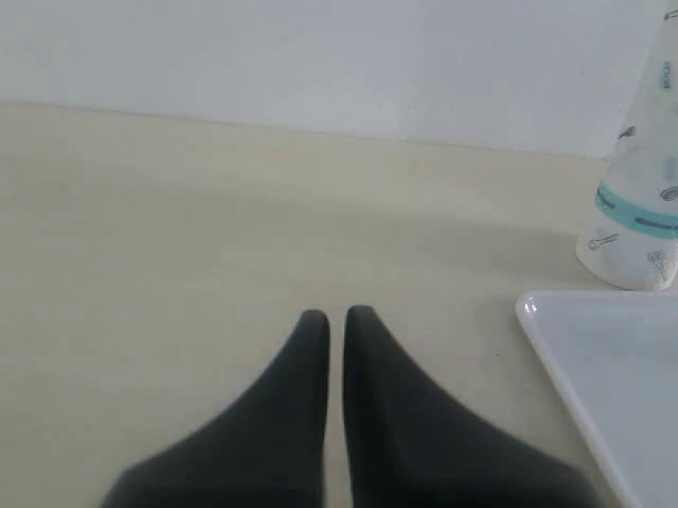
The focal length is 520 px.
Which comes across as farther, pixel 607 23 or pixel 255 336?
pixel 607 23

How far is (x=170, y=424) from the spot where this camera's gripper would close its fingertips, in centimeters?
21.5

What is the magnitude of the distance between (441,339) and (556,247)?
0.187 m

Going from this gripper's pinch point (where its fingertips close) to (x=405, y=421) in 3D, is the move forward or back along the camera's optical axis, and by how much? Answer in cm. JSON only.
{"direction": "back", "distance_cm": 4.9}

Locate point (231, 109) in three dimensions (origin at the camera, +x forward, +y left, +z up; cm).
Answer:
(66.6, 13.5, 15.4)

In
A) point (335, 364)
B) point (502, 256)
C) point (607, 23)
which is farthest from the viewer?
point (607, 23)

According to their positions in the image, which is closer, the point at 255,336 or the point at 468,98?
the point at 255,336

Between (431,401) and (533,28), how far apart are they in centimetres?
61.7

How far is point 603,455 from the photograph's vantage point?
11.35 inches

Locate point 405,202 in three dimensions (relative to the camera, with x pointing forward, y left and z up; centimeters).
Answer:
(53.8, -7.0, 2.9)

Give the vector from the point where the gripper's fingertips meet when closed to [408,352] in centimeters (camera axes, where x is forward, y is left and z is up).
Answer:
(23.7, -4.7, -5.2)

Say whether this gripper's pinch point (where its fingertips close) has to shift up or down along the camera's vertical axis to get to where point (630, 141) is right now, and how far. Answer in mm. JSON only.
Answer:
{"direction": "up", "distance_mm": 101}

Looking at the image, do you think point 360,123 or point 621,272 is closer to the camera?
point 621,272

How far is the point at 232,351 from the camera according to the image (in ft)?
1.133

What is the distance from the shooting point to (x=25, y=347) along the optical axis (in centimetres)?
33.5

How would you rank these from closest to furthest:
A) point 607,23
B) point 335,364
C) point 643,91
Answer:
1. point 335,364
2. point 643,91
3. point 607,23

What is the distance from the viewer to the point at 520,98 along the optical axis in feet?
2.117

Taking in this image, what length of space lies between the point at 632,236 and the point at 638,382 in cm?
12.8

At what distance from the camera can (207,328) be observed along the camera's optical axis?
1.186 ft

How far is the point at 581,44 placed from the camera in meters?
0.607

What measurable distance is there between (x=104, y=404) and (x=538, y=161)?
22.00 inches

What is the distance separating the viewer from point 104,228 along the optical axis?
45.6cm

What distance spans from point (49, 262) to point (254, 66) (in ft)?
1.120

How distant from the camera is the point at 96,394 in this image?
310 millimetres

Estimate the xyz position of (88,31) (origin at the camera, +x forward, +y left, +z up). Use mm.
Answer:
(623, 294, 236)

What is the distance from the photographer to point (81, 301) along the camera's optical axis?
1.230ft

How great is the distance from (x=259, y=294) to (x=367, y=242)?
118 millimetres
